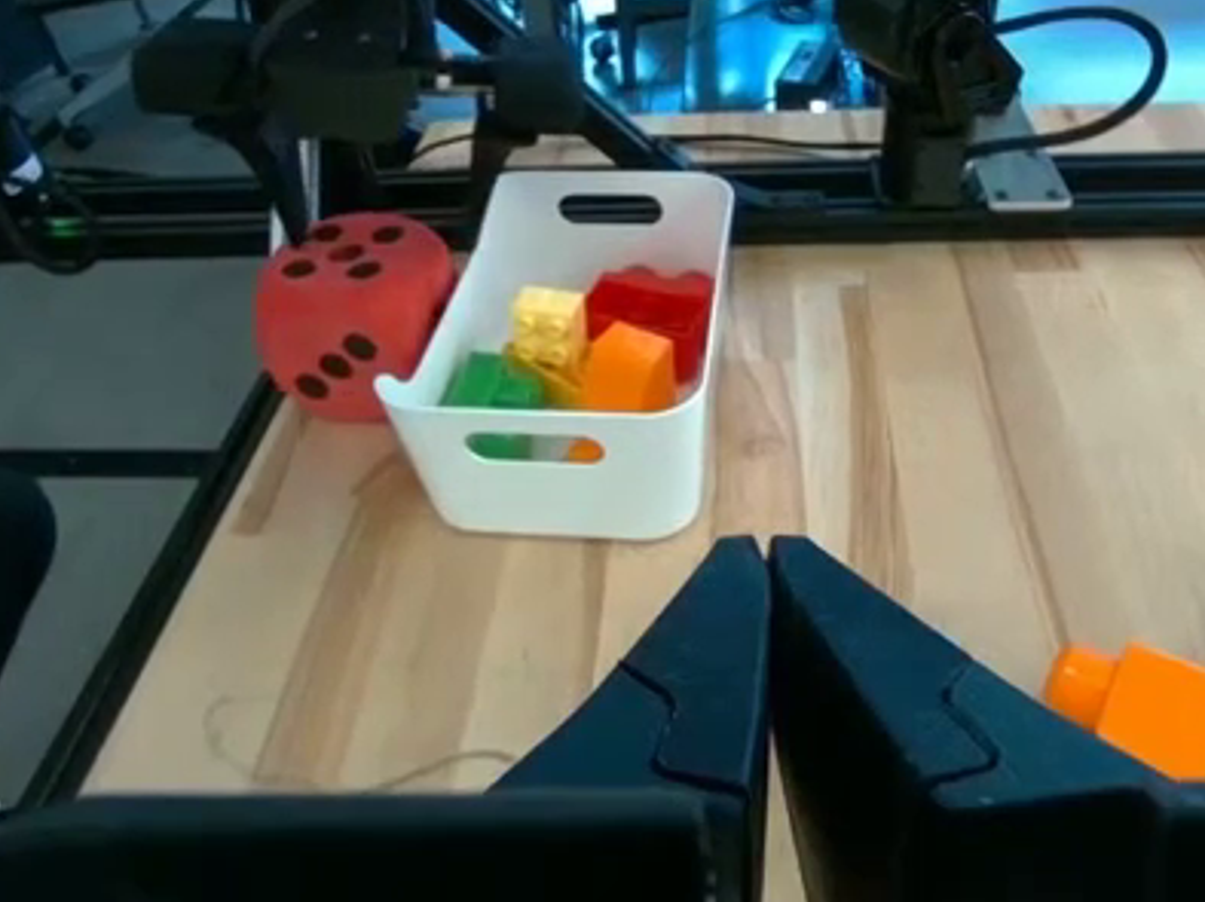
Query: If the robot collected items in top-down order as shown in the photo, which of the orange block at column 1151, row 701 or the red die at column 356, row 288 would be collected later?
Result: the orange block
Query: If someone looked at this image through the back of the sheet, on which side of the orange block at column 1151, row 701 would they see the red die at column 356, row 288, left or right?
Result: right
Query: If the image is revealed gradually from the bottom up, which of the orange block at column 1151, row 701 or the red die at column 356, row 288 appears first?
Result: the orange block
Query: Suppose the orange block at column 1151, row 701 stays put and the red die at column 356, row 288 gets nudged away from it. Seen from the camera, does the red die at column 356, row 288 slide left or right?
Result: left
